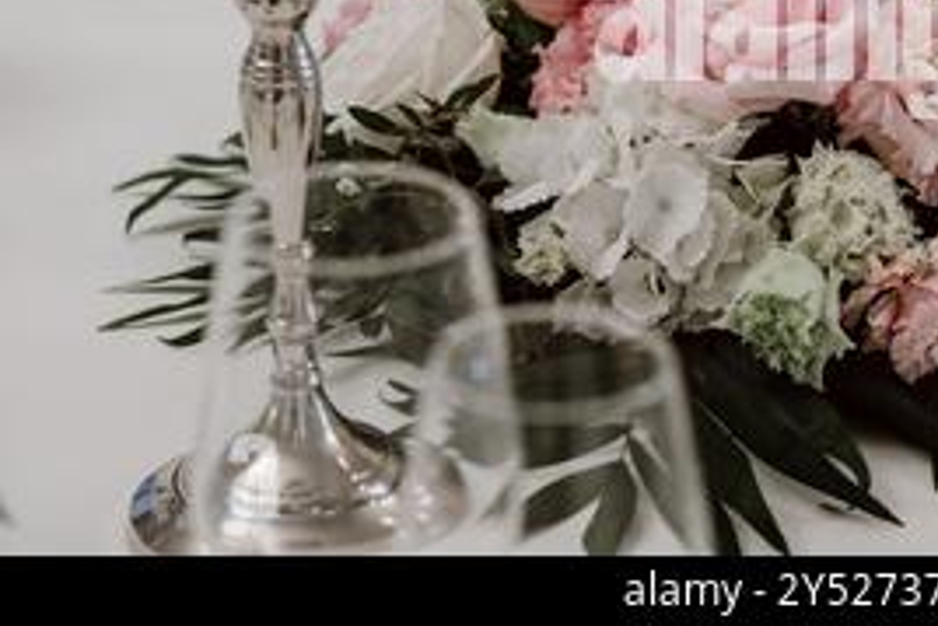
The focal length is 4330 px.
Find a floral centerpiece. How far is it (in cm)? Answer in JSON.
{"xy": [789, 131], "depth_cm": 154.7}
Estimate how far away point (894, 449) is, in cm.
148.9
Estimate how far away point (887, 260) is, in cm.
151.2
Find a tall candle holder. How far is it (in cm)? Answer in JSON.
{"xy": [278, 117], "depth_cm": 140.2}
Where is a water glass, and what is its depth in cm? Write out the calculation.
Position in the image: (586, 431)
Opposite edges: (491, 316), (684, 554)
Size in pixels = √((684 − 491)² + (554 − 316)²) = 306 px
Physical size ≈ 7.9 cm
Depth = focal length × physical size / size in pixels = 4330 × 7.9 / 306 = 111.8 cm
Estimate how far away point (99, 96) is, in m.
1.863
